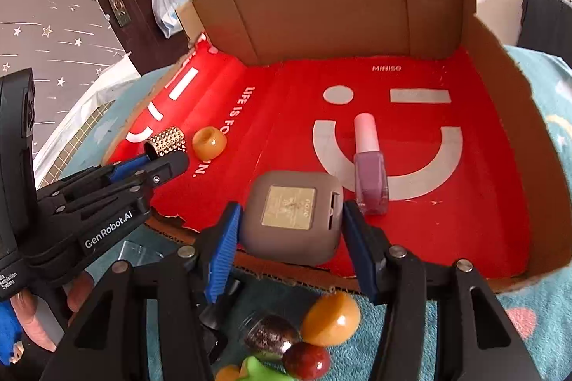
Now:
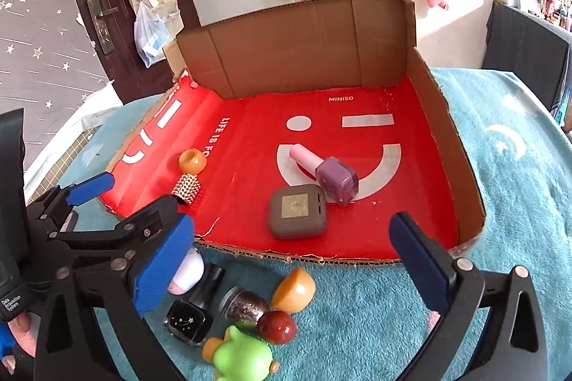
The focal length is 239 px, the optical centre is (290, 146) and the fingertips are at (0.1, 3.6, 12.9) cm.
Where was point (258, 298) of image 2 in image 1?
[285, 325]
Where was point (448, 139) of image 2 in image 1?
[528, 130]
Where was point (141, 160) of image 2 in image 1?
[148, 139]
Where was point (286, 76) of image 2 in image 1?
[321, 40]
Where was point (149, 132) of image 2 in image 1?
[159, 105]
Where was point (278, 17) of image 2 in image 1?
out of view
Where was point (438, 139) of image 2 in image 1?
[511, 127]
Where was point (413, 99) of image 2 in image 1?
[472, 75]
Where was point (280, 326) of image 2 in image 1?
[311, 361]
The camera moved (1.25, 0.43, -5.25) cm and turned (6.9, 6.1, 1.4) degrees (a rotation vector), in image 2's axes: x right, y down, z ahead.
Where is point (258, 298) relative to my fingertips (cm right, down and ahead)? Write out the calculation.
In image 1: (285, 325)
Lens distortion: too large to triangulate
Estimated depth ≈ 14.5 cm
Right of the camera ≈ -2.4 cm
Down from the camera ≈ 10.9 cm
Offset = (right, down, depth) − fingertips = (-2.4, 10.9, 14.5) − (0.1, 3.6, 12.9) = (-2.5, 7.3, 1.6) cm
Between the fingers? no
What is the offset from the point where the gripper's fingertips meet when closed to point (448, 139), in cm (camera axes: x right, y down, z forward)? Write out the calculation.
In image 1: (528, 130)
Lens distortion: too large to triangulate
Estimated depth ≈ 16.1 cm
Right of the camera ≈ 12.6 cm
Down from the camera ≈ -0.5 cm
Offset = (right, down, depth) − fingertips = (12.6, -0.5, 16.1) − (0.1, 3.6, 12.9) = (12.5, -4.1, 3.2) cm
Between the fingers? no
